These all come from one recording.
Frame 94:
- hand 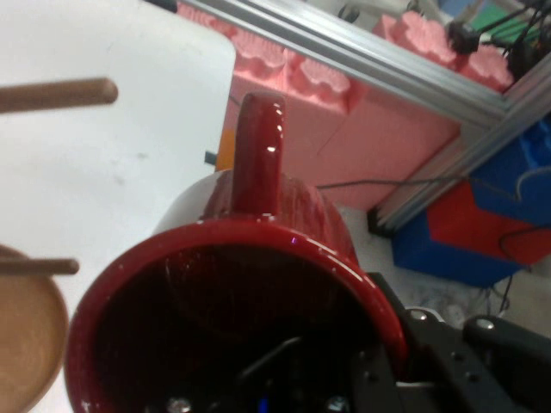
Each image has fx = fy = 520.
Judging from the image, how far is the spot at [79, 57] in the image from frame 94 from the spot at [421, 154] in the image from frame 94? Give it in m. 0.873 m
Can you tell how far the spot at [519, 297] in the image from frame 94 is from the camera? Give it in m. 1.602 m
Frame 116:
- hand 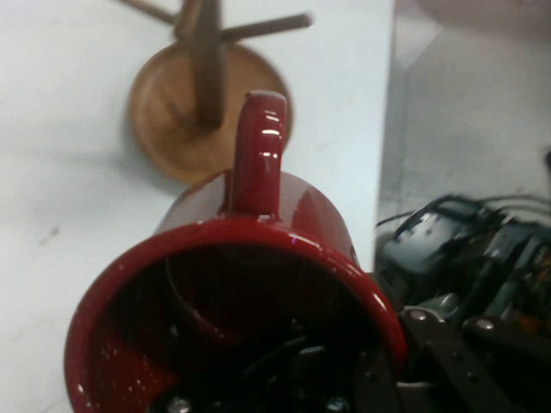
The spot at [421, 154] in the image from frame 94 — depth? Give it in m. 1.239 m
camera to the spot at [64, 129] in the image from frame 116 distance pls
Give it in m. 0.470 m
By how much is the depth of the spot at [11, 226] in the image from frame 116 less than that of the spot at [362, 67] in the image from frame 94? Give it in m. 0.534 m
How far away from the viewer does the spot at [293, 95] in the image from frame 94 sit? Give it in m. 1.111 m
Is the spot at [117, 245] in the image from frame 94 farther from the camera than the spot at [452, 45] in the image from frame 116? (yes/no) No
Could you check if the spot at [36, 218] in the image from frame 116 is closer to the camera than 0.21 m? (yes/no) No
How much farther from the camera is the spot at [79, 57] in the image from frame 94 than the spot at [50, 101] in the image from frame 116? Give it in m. 0.092 m
